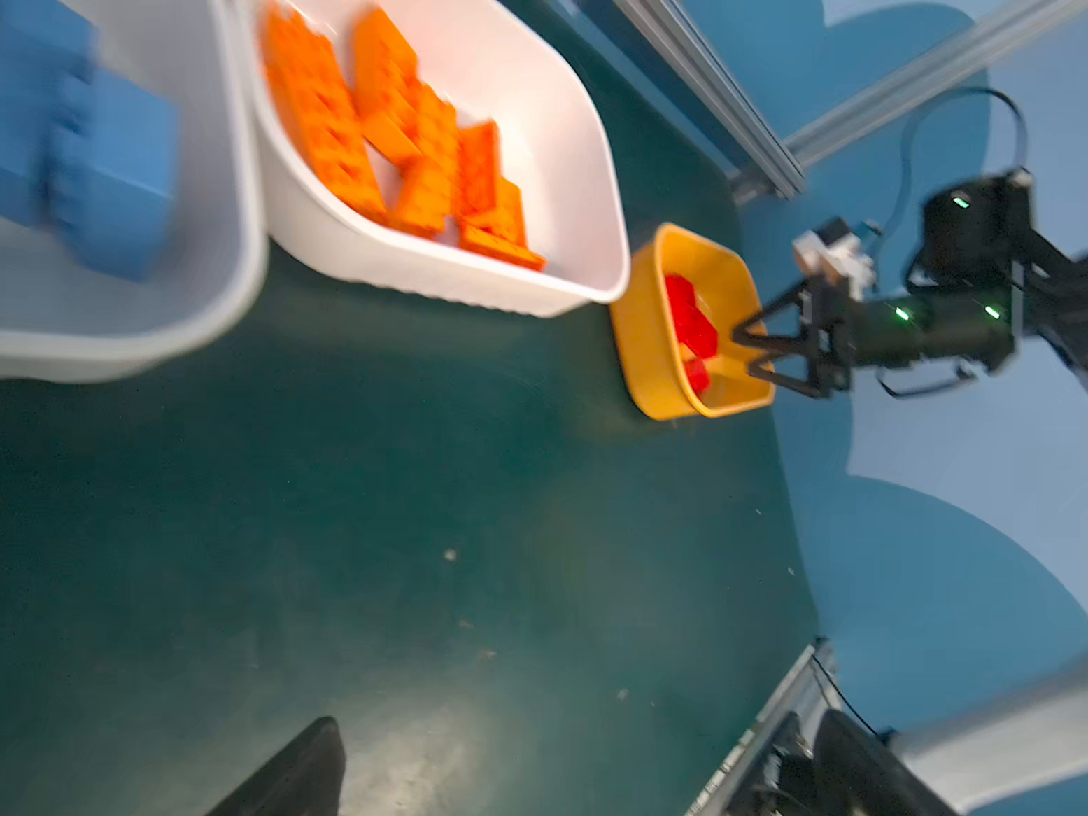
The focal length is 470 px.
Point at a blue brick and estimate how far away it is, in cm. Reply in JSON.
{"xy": [114, 141], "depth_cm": 13.7}
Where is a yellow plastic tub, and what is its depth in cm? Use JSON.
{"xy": [641, 322], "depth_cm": 40.0}
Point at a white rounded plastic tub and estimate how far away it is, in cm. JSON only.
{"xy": [492, 68], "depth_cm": 32.1}
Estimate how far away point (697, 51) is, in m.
0.514
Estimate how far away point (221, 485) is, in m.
0.196
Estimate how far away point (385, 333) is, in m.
0.261
